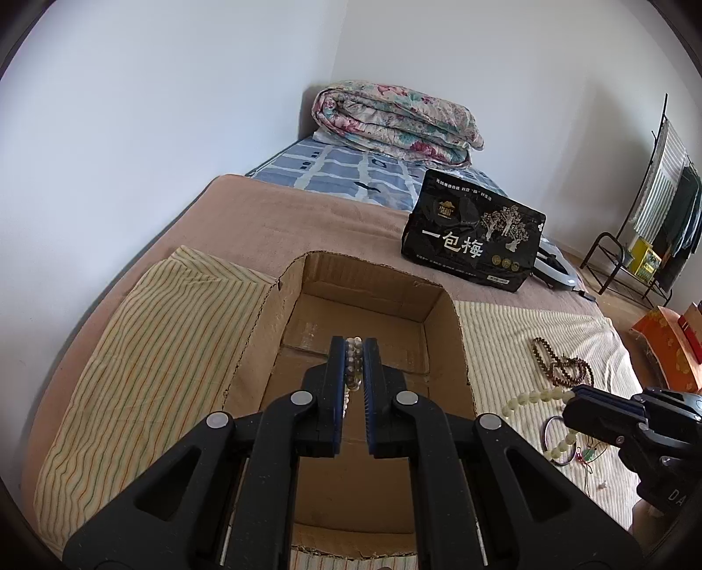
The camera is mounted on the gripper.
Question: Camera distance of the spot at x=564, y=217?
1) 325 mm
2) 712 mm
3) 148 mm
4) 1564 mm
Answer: 4)

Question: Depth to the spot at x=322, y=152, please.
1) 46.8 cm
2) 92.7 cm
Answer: 2)

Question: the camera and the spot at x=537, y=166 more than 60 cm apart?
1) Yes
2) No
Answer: 1)

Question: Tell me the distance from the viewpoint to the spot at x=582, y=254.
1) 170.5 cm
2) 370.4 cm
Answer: 1)

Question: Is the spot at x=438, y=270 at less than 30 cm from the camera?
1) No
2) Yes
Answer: 1)

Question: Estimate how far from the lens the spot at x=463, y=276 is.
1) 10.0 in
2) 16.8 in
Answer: 2)

